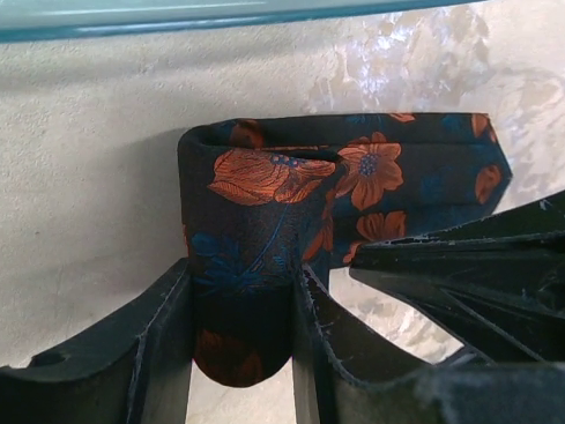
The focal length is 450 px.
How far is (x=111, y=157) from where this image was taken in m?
0.151

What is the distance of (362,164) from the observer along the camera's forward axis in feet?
0.653

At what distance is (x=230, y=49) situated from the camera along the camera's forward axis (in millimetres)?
163

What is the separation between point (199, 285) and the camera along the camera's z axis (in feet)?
0.405

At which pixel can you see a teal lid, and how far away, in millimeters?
(238, 1), 80 millimeters

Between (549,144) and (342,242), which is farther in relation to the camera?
(549,144)

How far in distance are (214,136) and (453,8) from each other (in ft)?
0.486

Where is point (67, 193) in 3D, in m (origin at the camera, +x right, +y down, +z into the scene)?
(-0.071, -0.006, 0.146)

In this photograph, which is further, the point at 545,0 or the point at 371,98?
the point at 545,0

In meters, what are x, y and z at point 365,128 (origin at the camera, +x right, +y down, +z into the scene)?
(0.037, -0.037, 0.202)

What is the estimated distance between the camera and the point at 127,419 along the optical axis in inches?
2.74

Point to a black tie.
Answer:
(359, 166)

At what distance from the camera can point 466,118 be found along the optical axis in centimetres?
23.7

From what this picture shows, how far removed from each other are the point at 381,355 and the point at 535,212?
9.5 centimetres

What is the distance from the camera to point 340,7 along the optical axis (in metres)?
0.093

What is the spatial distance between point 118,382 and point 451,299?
131mm

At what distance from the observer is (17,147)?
0.441ft

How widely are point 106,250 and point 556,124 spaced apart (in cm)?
29.8

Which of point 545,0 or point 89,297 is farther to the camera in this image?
point 545,0
